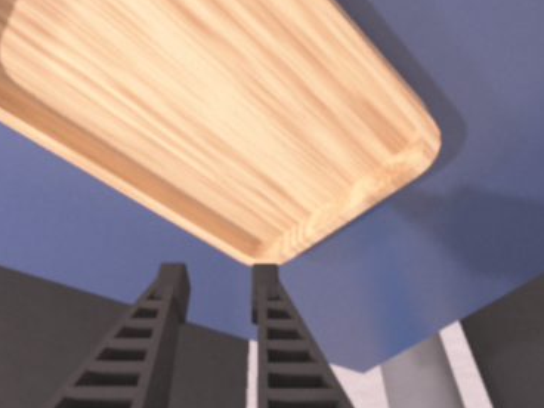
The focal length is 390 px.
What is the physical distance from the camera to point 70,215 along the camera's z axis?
25.8cm

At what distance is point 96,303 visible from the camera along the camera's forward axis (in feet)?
2.024

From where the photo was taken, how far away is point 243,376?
669mm

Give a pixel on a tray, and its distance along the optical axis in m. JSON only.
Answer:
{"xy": [172, 53], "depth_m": 0.185}

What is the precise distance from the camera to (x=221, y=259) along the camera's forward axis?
0.289m

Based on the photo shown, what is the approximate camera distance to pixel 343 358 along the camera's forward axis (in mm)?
394

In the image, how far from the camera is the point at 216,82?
0.194m

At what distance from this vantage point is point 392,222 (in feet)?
0.865

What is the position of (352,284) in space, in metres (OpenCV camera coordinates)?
(0.063, 0.065, 0.310)

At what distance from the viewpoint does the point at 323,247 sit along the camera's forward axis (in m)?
0.280

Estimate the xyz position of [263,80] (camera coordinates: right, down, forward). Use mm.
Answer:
(-5, -60, 194)
